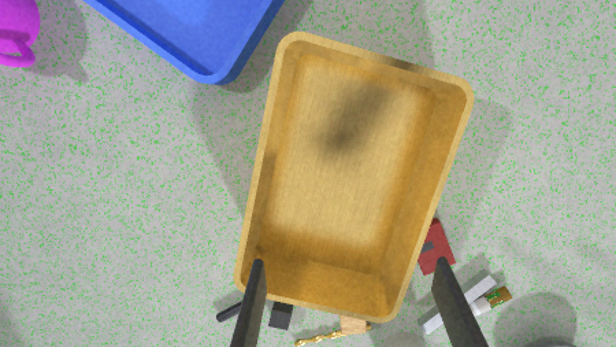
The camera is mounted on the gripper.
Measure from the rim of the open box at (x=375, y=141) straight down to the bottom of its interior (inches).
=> 4
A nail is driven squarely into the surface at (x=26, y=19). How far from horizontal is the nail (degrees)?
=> 6
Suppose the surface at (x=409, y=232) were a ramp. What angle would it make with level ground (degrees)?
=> 90
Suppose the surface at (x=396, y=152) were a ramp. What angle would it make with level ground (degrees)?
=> 0
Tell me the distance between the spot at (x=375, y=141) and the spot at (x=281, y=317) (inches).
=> 10
